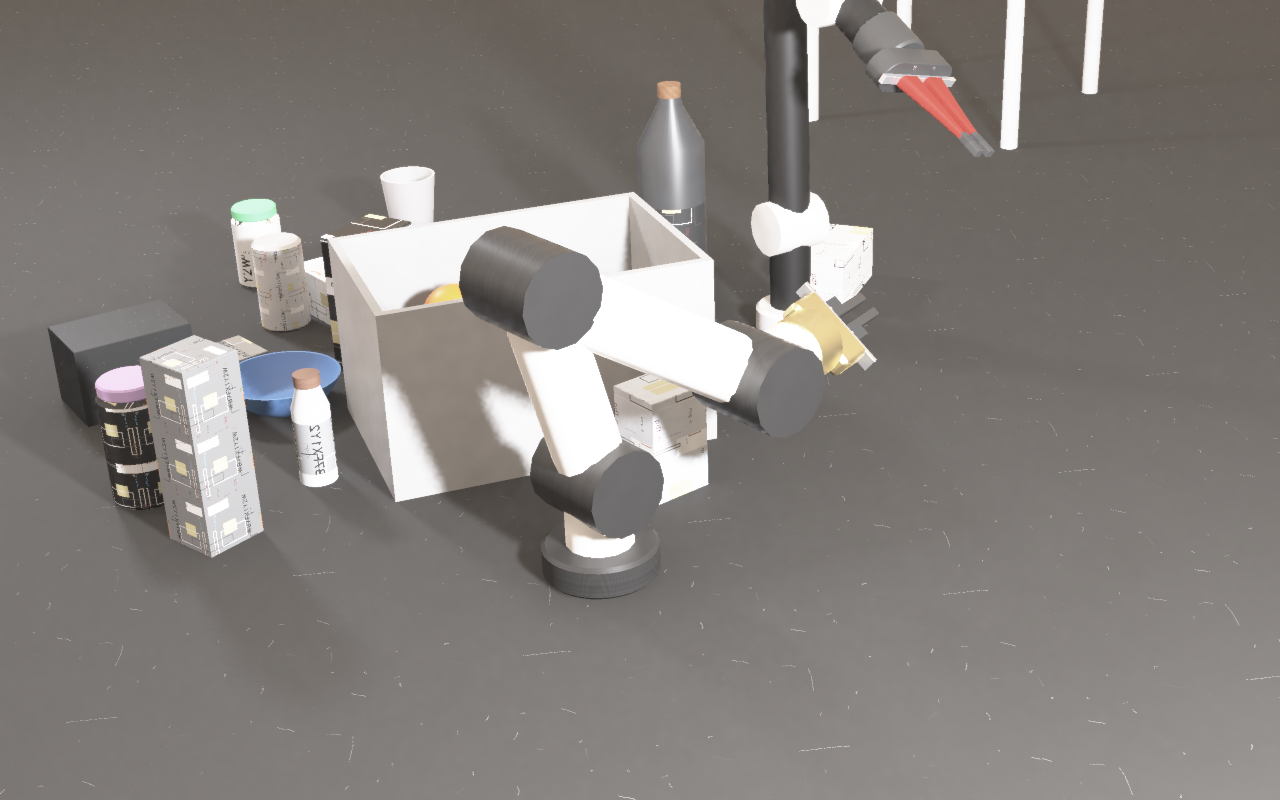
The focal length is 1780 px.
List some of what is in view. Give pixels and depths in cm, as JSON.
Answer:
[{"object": "box", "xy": [842, 262], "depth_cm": 236.2}]

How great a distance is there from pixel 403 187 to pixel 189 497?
88.1cm

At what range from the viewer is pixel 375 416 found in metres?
1.978

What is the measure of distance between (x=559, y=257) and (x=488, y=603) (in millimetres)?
380

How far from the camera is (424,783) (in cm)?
149.6

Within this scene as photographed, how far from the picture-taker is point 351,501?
6.417ft

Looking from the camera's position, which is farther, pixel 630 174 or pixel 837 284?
pixel 630 174

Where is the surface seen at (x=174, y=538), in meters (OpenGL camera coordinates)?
(-0.493, -0.147, -1.888)

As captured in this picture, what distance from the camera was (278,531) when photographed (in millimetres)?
1901

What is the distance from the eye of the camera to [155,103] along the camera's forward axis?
3.481 metres

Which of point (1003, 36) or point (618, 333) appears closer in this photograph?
point (618, 333)

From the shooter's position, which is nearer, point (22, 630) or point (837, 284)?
point (22, 630)

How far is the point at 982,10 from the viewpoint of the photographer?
3.918 meters

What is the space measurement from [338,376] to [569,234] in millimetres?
329

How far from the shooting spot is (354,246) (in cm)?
208.4

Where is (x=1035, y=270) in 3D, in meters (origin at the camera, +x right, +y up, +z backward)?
(0.555, 0.182, -2.501)

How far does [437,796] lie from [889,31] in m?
0.988

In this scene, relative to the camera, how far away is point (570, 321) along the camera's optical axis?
1.605 m
